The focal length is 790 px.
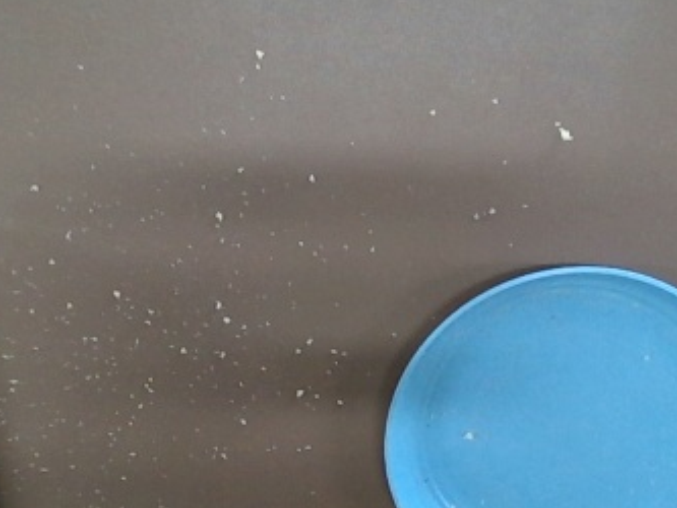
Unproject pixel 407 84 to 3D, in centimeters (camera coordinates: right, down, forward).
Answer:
(3.4, -8.2, 39.2)

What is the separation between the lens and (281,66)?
393 millimetres

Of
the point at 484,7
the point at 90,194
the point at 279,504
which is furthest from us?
the point at 279,504

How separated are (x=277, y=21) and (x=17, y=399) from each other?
247mm

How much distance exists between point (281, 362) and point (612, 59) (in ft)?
0.75

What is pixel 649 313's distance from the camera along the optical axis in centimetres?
39.8

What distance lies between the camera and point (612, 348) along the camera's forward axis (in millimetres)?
407

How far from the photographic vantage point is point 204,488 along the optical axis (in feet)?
1.46

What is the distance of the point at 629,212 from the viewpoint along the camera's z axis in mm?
400

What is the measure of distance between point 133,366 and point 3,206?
106 mm

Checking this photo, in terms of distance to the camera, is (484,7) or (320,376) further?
(320,376)

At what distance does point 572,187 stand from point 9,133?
0.932ft

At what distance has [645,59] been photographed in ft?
1.26

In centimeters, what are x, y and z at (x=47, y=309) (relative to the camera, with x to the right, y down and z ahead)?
(-15.5, 3.0, 42.5)

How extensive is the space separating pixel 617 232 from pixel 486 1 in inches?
5.21

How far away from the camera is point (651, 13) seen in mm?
380

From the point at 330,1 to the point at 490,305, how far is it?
16.8cm

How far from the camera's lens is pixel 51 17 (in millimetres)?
393

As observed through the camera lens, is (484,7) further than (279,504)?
No

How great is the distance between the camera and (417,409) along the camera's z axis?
0.41m

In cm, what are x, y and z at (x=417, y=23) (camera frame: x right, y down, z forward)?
(3.8, -11.0, 38.6)

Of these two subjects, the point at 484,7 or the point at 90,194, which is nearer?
the point at 484,7

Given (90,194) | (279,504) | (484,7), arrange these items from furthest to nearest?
(279,504)
(90,194)
(484,7)
